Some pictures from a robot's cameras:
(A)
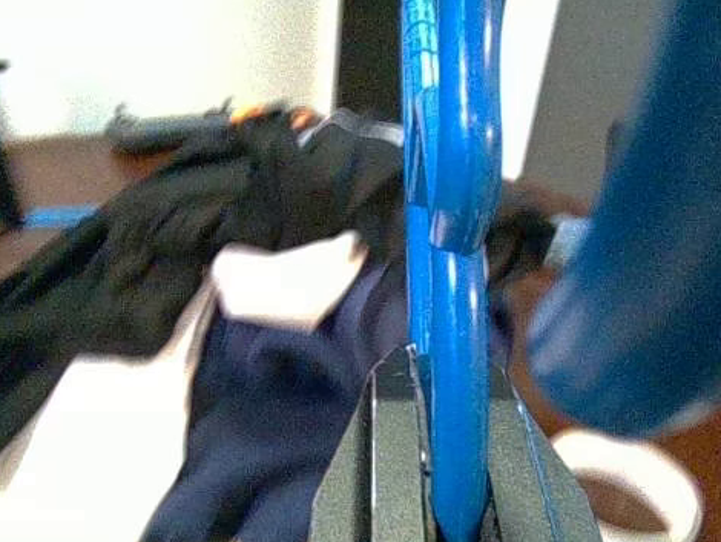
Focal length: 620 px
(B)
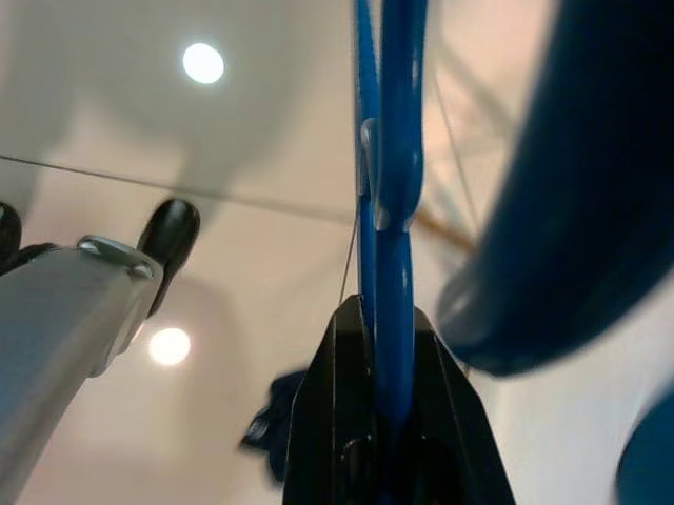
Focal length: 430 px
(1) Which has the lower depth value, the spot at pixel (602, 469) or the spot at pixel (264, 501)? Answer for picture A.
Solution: spot at pixel (264, 501)
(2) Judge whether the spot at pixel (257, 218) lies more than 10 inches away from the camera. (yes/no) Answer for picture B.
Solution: Yes
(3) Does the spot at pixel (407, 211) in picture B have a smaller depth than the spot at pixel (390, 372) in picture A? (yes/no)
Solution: Yes
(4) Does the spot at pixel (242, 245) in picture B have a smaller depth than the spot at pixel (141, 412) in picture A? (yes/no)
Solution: No
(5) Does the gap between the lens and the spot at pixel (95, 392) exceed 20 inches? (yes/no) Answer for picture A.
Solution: No
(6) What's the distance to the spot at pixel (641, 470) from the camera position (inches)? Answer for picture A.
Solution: 13.4
